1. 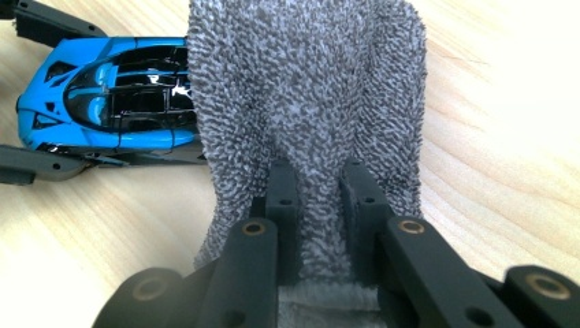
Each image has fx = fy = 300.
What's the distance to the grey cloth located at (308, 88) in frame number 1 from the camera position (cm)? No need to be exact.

about 9 cm

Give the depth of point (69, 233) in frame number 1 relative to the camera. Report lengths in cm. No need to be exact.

about 15 cm

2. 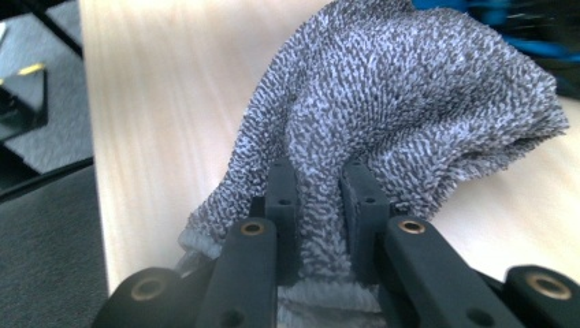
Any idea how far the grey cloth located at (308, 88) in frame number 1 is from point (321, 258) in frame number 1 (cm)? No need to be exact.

about 5 cm

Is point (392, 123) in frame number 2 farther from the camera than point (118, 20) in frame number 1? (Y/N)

N

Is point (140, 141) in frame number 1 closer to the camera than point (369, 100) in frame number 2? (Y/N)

N

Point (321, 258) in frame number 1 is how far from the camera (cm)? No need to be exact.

about 8 cm

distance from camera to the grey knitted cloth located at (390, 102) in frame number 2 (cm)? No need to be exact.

about 9 cm

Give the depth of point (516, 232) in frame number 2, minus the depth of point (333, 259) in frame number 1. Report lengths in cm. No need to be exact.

5 cm

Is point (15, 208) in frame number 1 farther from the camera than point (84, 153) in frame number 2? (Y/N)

N

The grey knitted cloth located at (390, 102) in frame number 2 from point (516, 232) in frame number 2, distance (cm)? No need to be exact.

about 10 cm

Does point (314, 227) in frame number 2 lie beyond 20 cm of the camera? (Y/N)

N

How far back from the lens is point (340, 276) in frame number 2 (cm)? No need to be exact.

about 8 cm

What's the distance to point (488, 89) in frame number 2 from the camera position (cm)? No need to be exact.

about 9 cm

